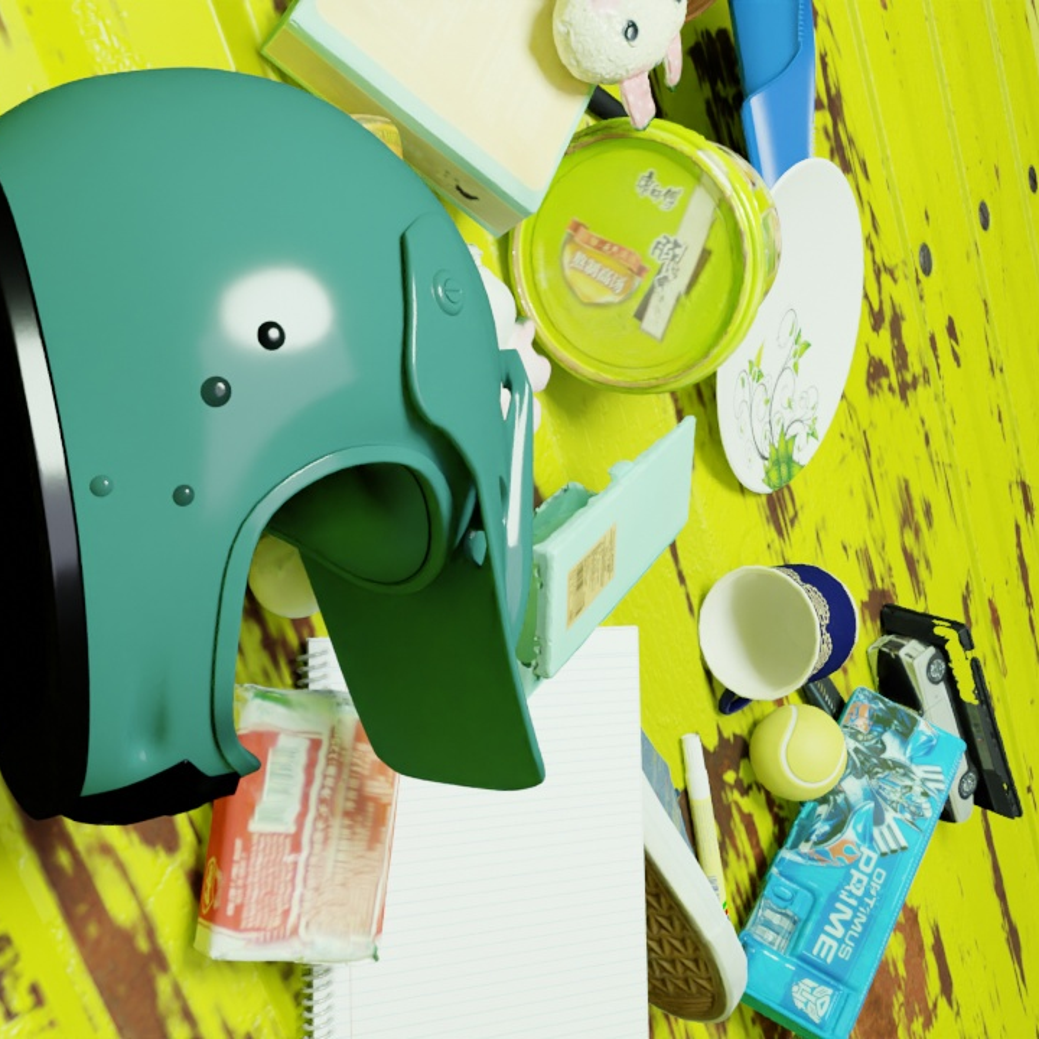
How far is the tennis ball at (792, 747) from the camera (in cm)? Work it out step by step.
Edges: (749, 753), (847, 754)
Real span across the view ≈ 6.7 cm
Span in the image = √((847 − 749)² + (754 − 753)²) = 98 px
Focal length ≈ 1320 px
Distance = focal length × real span ÷ span in the image = 1320 × 6.7 ÷ 98 = 90.2 cm
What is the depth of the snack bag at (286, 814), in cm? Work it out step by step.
Edges: (316, 691), (286, 962)
Real span across the view ≈ 11.7 cm
Span in the image = √((316 − 286)² + (962 − 691)²) = 273 px
Distance = focal length × real span ÷ span in the image = 1320 × 11.7 ÷ 273 = 56.6 cm
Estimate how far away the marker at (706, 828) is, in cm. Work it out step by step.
Edges: (693, 732), (719, 899)
Real span across the view ≈ 10.8 cm
Span in the image = √((719 − 693)² + (899 − 732)²) = 169 px
Distance = focal length × real span ÷ span in the image = 1320 × 10.8 ÷ 169 = 84.4 cm
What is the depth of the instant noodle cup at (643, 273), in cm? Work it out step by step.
Edges: (652, 121), (650, 393)
Real span across the view ≈ 15.1 cm
Span in the image = √((652 − 650)² + (393 − 121)²) = 272 px
Distance = focal length × real span ÷ span in the image = 1320 × 15.1 ÷ 272 = 73.3 cm
